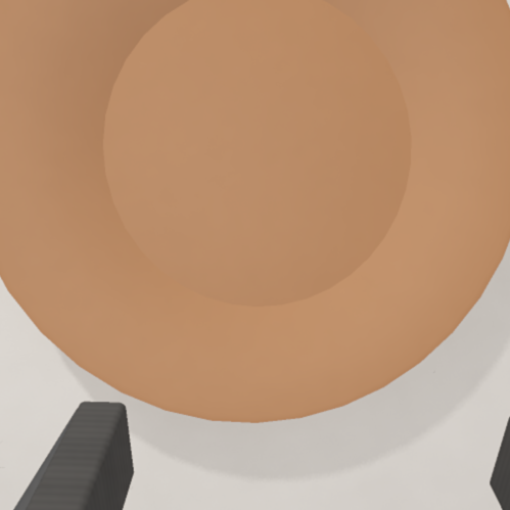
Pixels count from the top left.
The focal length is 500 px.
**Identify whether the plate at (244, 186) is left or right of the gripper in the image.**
left

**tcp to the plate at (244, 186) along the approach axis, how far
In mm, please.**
about 137 millimetres

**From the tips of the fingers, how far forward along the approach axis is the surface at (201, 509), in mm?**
about 97 millimetres

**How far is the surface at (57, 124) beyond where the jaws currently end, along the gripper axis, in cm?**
about 12.4 centimetres

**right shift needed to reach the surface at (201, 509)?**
no

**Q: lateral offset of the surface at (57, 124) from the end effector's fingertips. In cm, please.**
left: 8.9 centimetres

